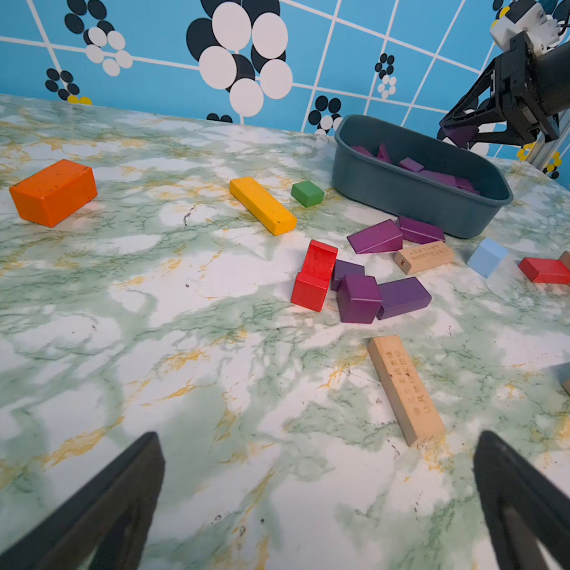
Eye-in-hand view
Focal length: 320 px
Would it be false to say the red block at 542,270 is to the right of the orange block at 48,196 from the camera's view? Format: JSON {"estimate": "no"}
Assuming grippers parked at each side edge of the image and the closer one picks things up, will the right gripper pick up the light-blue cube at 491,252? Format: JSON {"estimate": "yes"}
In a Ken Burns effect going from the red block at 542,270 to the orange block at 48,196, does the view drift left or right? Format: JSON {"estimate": "left"}
